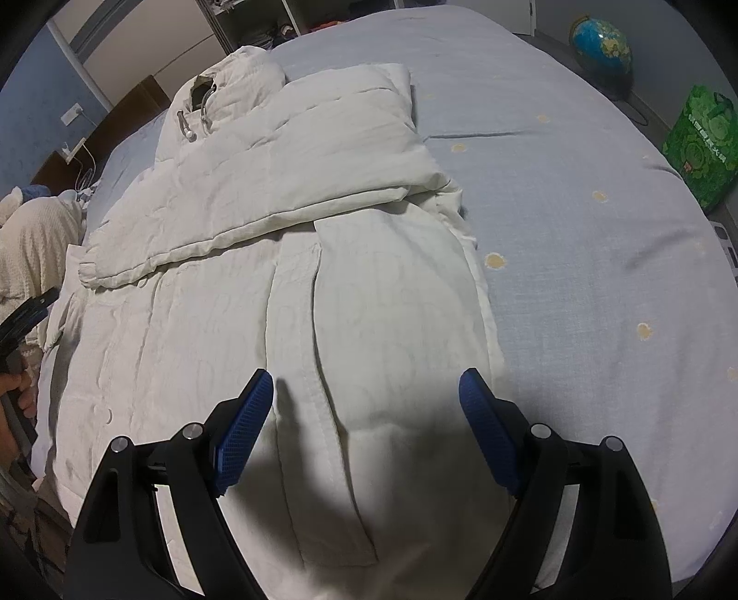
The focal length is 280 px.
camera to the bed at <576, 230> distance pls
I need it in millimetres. 157 mm
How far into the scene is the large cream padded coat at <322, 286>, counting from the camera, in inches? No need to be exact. 6 in
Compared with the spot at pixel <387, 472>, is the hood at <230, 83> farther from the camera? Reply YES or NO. YES
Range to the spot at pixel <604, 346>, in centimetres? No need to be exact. 12 cm
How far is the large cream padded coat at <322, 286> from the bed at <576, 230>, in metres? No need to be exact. 0.18 m
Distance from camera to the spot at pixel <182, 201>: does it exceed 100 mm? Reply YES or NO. YES
